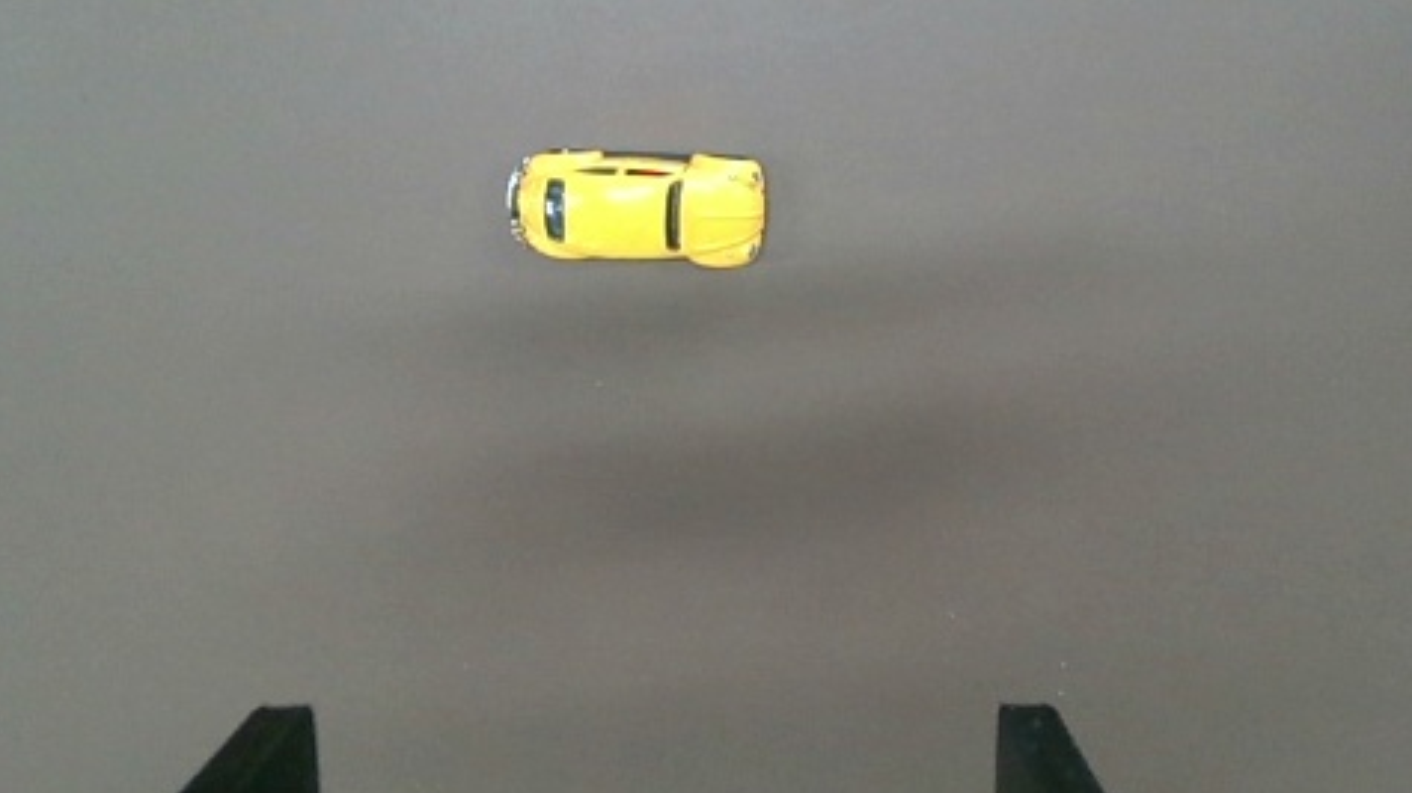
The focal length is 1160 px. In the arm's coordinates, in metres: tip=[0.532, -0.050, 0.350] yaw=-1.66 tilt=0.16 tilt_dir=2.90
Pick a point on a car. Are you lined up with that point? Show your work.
Car: at (622, 206)
Going straight down, the gripper lands at: (728, 251)
Offset right in the image ≈ -0.042 m
Offset up in the image ≈ 0.022 m
Image right, in the arm's axes = (cos(yaw), sin(yaw)) = (cos(-1.66), sin(-1.66)) = (-0.089, -0.996)
Image up, in the arm's axes = (-sin(yaw), cos(yaw)) = (0.996, -0.089)
Move = offset right × image right + offset up × image up = -0.042 × (-0.089, -0.996) + 0.022 × (0.996, -0.089) = (0.026, 0.040) m
New position = tip + move = (0.532, -0.050) + (0.026, 0.040) = (0.558, -0.010) m
Length of the move = √(0.026² + 0.040²) = 0.048 m
Lined up (within 0.02 m)? 0.048 ≥ 0.02, so no
